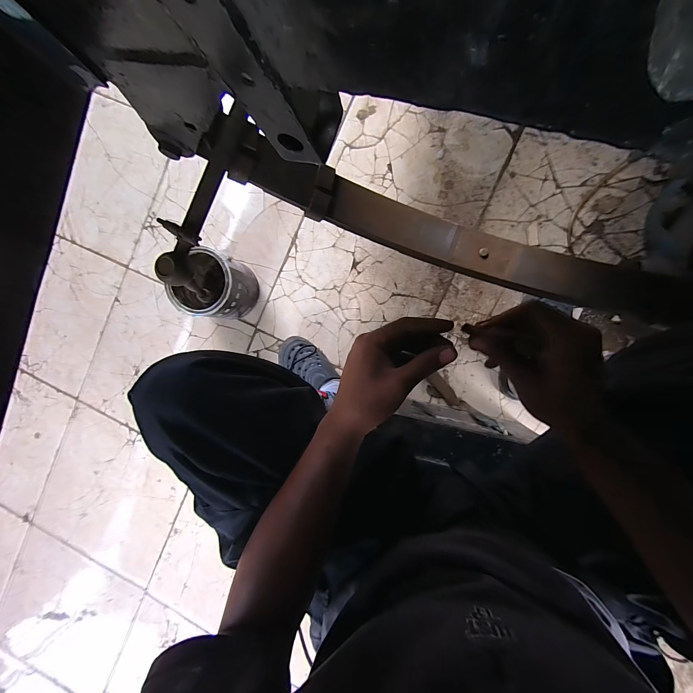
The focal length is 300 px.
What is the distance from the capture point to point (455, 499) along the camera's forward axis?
15.77 inches

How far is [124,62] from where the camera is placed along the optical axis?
23.4 centimetres

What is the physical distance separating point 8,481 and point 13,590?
0.29 meters

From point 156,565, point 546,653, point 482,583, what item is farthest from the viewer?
point 156,565

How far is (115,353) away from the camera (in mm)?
835

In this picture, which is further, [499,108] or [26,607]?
[26,607]

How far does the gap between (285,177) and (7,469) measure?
1.17 meters

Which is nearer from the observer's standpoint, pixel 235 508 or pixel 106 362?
pixel 235 508

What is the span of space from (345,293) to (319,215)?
0.33 metres

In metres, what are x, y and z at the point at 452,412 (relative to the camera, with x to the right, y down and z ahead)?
(0.251, 0.157, 0.709)

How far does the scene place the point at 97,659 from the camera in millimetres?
859

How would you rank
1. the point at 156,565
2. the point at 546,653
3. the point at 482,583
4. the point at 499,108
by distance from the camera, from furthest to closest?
the point at 156,565, the point at 482,583, the point at 546,653, the point at 499,108

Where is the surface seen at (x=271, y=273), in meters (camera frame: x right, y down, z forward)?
(-0.193, -0.188, 0.775)

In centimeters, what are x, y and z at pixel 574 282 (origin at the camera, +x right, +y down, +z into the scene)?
(34.5, -9.7, 45.5)

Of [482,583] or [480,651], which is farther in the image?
[482,583]

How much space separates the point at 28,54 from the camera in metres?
0.24

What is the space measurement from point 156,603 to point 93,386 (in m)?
0.59

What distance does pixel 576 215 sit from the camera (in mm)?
677

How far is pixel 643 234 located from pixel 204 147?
87.5cm

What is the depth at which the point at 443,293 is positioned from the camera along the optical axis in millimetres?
728

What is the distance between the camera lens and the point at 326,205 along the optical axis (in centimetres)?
43.6

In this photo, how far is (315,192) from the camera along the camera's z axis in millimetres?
427

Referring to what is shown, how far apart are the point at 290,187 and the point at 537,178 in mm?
601
